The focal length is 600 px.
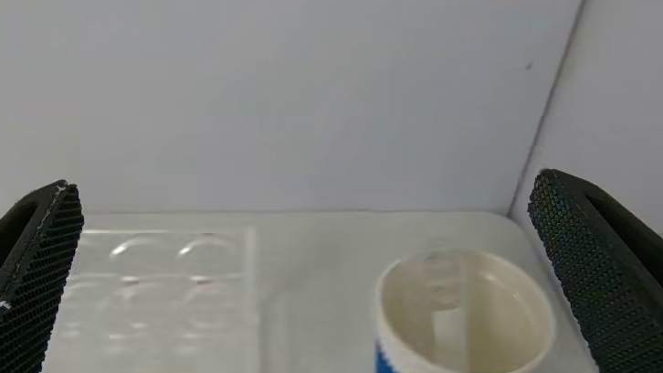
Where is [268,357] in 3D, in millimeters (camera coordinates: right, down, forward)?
(-38, 102, 349)

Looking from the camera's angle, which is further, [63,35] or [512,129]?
[512,129]

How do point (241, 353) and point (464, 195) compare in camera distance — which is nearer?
point (241, 353)

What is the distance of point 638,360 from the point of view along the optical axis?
93mm

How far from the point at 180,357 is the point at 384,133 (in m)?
0.203

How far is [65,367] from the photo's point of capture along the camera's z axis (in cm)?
31.5

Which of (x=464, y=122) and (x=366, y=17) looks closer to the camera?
(x=366, y=17)

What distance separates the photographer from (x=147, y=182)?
1.389 ft

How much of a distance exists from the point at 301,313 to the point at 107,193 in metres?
0.172

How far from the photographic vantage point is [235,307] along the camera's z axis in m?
0.325

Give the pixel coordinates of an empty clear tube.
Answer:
[447,330]

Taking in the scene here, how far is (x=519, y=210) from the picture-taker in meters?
0.464

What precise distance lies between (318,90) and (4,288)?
0.320m

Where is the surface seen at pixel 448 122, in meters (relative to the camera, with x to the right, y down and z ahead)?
(0.078, -0.043, 0.420)

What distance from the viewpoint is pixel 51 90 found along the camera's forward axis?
371 mm

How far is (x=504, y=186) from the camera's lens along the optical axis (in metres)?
0.459

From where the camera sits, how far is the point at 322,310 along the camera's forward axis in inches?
15.04

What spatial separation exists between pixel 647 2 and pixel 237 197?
10.83 inches
